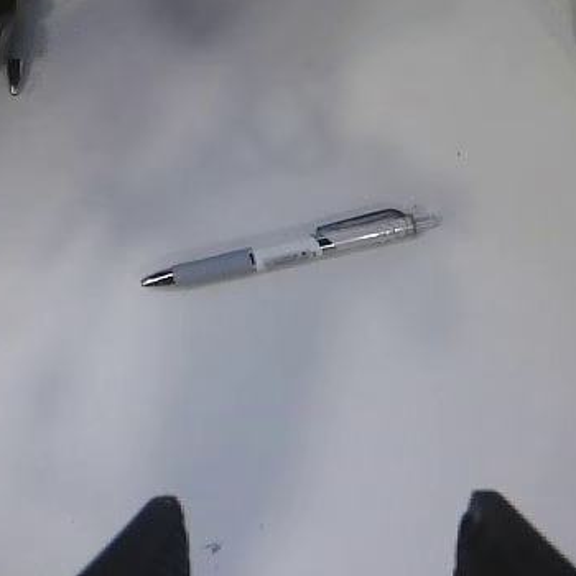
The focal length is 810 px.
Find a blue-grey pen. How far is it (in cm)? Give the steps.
Location: (387, 226)
Edge pixels: (141, 283), (433, 215)
Size in the image = √((433 − 141)² + (283 − 215)²) = 300 px
Actual size ≈ 15.0 cm
Distance = focal length × actual size ÷ size in the image = 810 × 15.0 ÷ 300 = 40.5 cm
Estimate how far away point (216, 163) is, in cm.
40.6
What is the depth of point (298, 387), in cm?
39.7
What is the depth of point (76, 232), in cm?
39.6
